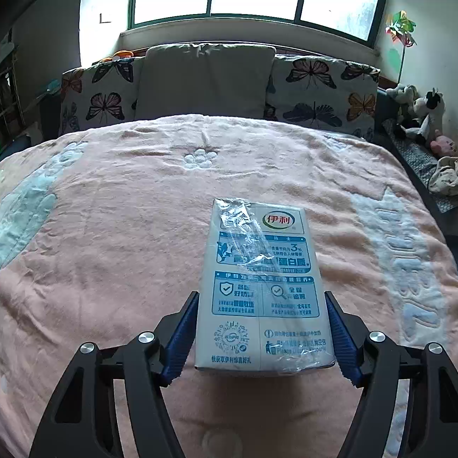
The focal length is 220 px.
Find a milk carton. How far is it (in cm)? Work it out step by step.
Pixel: (260, 282)
Endpoints: (200, 282), (323, 293)
Size in the image = √((323 − 200)² + (293 − 282)²) = 123 px
Actual size ≈ 6.5 cm
Distance = focal length × actual size ÷ size in the image = 220 × 6.5 ÷ 123 = 11.6 cm
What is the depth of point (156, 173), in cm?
21.9
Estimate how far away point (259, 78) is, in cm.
72.2
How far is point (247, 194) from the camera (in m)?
0.212
